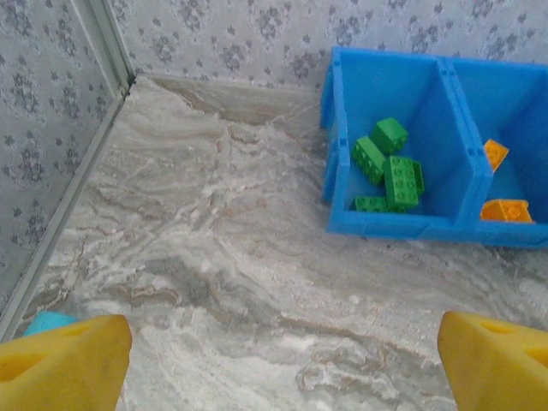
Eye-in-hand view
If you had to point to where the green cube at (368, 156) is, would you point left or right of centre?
right
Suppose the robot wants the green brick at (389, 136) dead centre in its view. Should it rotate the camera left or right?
right
